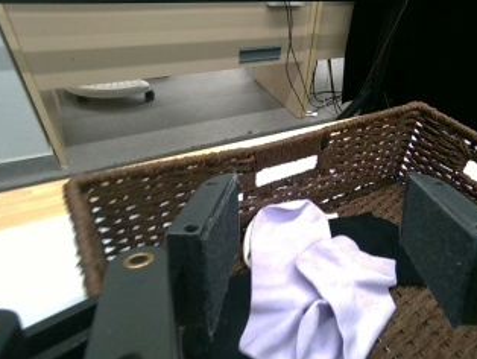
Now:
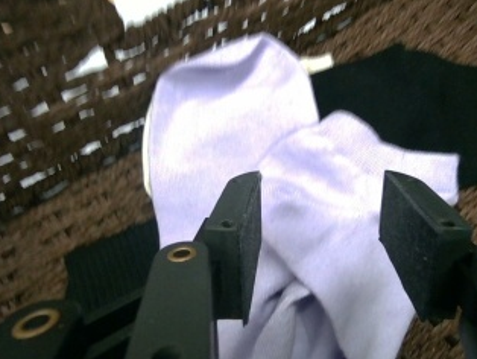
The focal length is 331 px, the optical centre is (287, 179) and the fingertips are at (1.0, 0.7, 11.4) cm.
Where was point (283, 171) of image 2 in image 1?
[313, 256]
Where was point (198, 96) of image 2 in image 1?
[274, 221]
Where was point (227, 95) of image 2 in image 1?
[288, 222]
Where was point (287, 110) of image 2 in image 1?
[317, 232]
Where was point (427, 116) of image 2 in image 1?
[383, 244]
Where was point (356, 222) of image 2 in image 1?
[348, 281]
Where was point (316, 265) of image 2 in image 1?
[330, 293]
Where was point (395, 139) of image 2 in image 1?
[367, 250]
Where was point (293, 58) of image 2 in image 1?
[320, 211]
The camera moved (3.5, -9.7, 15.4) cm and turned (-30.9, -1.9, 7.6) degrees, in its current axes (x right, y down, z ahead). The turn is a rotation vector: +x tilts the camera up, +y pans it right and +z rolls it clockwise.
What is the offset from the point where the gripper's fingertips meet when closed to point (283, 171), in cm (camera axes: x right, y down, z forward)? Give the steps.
Same point in image 1: (313, 256)
Lens distortion: small
Corrected for the turn = (313, 256) rotated by (30.9, 1.9, -7.6) degrees = (323, 68)
Disparity in y = 68 - 171 = -103 px
Pixels from centre = 68 - 179 = -111 px
Depth = (focal length × move down - pixels from centre × move ahead) / disparity = (331 × (-9.7) - (-111) × 15.4) / (-103) = (-3210.7 - (-1709.4)) / (-103) = -1501.3 / (-103) = 14.6 cm
Right of the camera = (x - centre x) × depth / focal length = (283 - 287) × 14.6 / 331 = -0.2 cm
Down from the camera = (y - centre y) × depth / focal length = (171 - 179) × 14.6 / 331 = -0.4 cm
Offset = (right, down, depth) - fingertips = (-0.2, -0.4, 14.6) - (1.0, 0.7, 11.4) = (-1.2, -1.1, 3.2) cm
Would the fingertips close on that exact spot? no
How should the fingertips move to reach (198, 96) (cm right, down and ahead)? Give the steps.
Same point in image 1: (274, 221)
Lens distortion: small
Corrected for the turn = (274, 221) rotated by (30.9, 1.9, -7.6) degrees = (278, 35)
Disparity in x = 278 - 198 = 80 px
Pixels from centre = 278 - 287 = -9 px
Depth = (focal length × move right - pixels from centre × move ahead) / disparity = (331 × 3.5 - (-9) × 15.4) / 80 = (1158.5 - (-138.6)) / 80 = 1297.1 / 80 = 16.2 cm
Right of the camera = (x - centre x) × depth / focal length = (198 - 287) × 16.2 / 331 = -4.4 cm
Down from the camera = (y - centre y) × depth / focal length = (96 - 179) × 16.2 / 331 = -4.1 cm
Offset = (right, down, depth) - fingertips = (-4.4, -4.1, 16.2) - (1.0, 0.7, 11.4) = (-5.4, -4.8, 4.8) cm
Would the fingertips close on that exact spot? no
